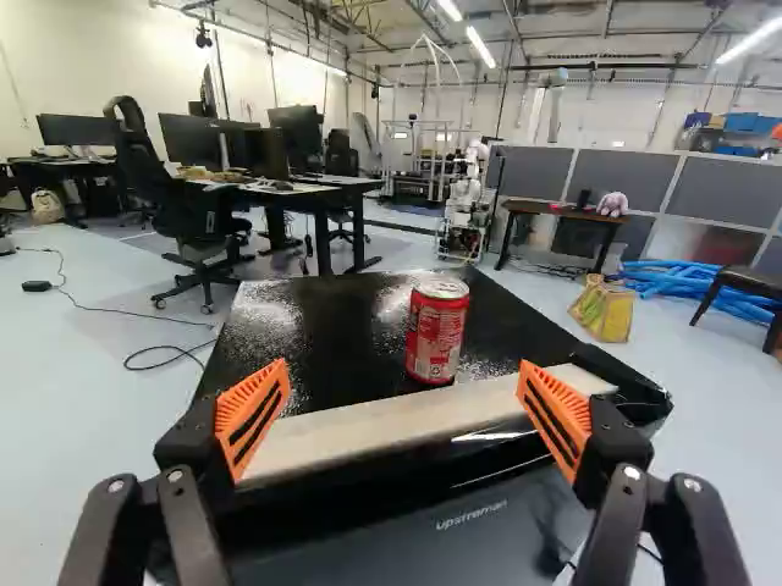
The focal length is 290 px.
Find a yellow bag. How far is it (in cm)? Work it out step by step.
Position in the image: (605, 308)
Endpoints: (592, 336), (617, 285)
Apparent span = √((617 - 592)² + (336 - 285)²) = 57 px
Actual span ≈ 37.8 cm
Depth = focal length · actual span / apparent span = 290 · 37.8 / 57 = 192.3 cm
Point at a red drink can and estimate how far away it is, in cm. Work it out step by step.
Position in the image: (435, 332)
Endpoints: (407, 326), (463, 332)
Apparent span = √((463 - 407)² + (332 - 326)²) = 56 px
Actual span ≈ 5.5 cm
Depth = focal length · actual span / apparent span = 290 · 5.5 / 56 = 28.5 cm
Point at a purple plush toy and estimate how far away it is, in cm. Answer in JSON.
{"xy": [612, 204], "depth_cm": 258.1}
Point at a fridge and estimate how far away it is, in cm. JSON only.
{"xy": [348, 320], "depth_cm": 43.0}
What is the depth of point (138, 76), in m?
4.077
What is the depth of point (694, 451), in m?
1.190
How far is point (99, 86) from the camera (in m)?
3.775
